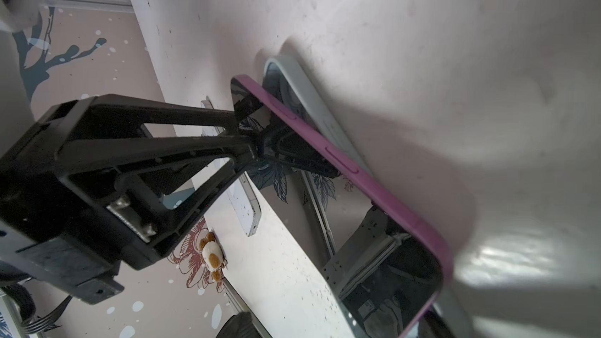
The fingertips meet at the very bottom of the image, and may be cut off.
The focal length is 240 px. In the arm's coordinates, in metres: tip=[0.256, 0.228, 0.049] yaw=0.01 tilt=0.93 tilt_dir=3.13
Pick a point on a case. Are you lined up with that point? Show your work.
Case: pixel (309, 99)
Where the gripper would land if lowered straight down: (364, 300)
Offset right in the image ≈ -0.043 m
Offset up in the image ≈ 0.073 m
Image right, in the arm's axes = (cos(yaw), sin(yaw)) = (cos(0.01), sin(0.01)) = (1.000, 0.010)
Image up, in the arm's axes = (-sin(yaw), cos(yaw)) = (-0.010, 1.000)
Move = offset right · image right + offset up · image up = -0.043 · (1.000, 0.010) + 0.073 · (-0.010, 1.000) = (-0.044, 0.073) m
Target = tip + move = (0.256, 0.228) + (-0.044, 0.073) = (0.212, 0.301) m
Length of the move = √((-0.044)² + 0.073²) = 0.085 m
Lined up (within 0.02 m)? 0.085 ≥ 0.02, so no
